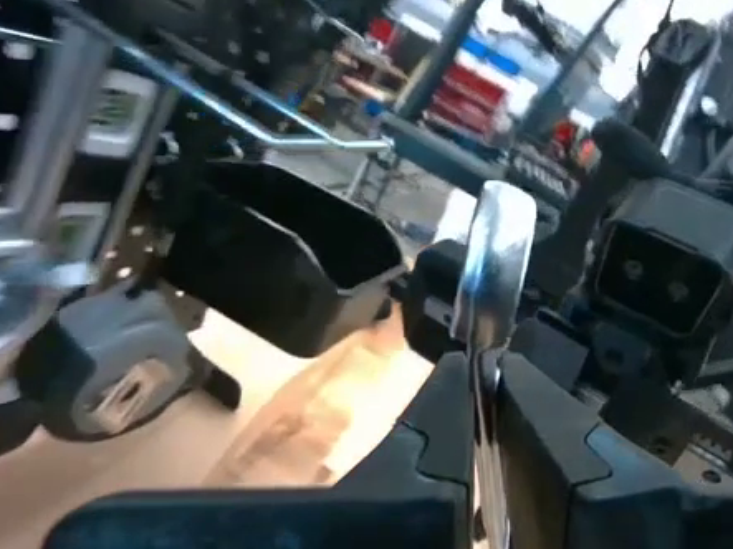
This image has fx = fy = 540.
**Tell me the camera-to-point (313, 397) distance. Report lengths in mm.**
about 366 mm

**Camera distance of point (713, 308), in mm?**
about 170 mm

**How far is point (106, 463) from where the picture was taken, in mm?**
about 267 mm

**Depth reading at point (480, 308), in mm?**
about 93 mm

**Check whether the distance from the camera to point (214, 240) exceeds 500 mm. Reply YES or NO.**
NO

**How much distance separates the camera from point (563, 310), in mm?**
about 207 mm

